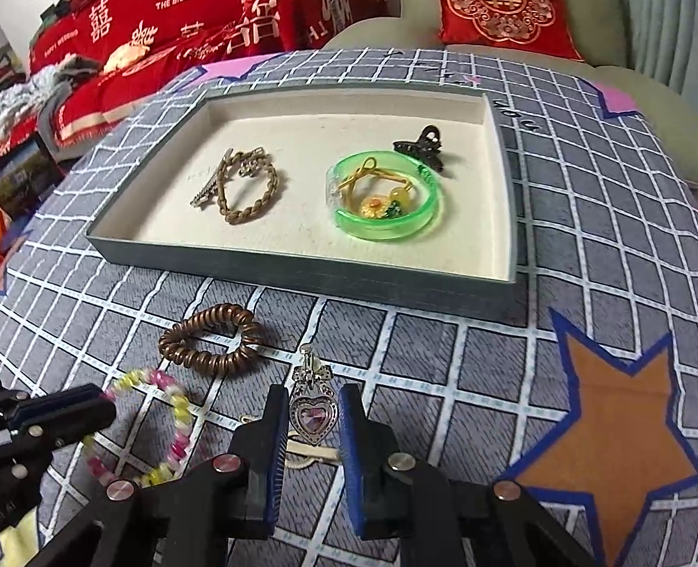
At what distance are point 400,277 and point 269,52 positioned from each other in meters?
0.92

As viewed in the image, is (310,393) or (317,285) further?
(317,285)

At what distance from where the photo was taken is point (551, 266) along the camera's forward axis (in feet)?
0.63

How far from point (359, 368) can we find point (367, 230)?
0.08 meters

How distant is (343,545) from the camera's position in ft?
0.40

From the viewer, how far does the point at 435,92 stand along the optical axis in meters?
0.27

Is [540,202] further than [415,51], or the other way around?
[415,51]

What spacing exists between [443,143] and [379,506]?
273mm

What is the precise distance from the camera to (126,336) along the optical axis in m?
0.20

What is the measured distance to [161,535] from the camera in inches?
2.07

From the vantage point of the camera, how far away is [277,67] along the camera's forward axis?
44.1 cm

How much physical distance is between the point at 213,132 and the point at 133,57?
153.4cm

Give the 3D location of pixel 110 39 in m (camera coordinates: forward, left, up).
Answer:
(1.271, 1.273, 1.431)

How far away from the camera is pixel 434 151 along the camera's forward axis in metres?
0.25

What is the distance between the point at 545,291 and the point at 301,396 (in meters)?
0.15

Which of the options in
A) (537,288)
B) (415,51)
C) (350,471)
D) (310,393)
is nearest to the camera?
(350,471)

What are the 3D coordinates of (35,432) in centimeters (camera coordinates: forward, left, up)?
(9.5, 13.4, -6.2)

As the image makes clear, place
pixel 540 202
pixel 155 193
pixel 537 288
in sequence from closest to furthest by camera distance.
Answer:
pixel 537 288, pixel 540 202, pixel 155 193

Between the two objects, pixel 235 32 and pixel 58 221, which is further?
pixel 235 32

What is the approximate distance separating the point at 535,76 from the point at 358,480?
0.51 m

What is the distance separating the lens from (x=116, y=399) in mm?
170

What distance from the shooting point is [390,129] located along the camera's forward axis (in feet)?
0.94

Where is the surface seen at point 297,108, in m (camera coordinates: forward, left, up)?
(0.317, 0.047, 0.175)
